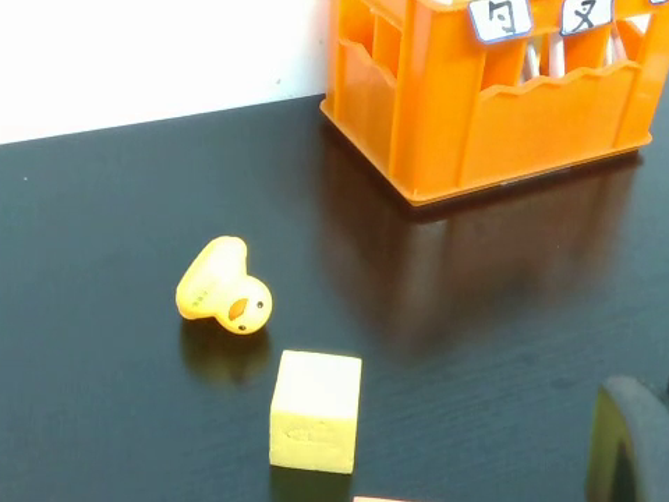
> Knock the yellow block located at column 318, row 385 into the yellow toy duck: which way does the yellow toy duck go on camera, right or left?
left
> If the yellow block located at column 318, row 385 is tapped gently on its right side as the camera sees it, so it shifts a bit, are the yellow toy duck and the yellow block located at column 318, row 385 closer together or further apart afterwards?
closer together
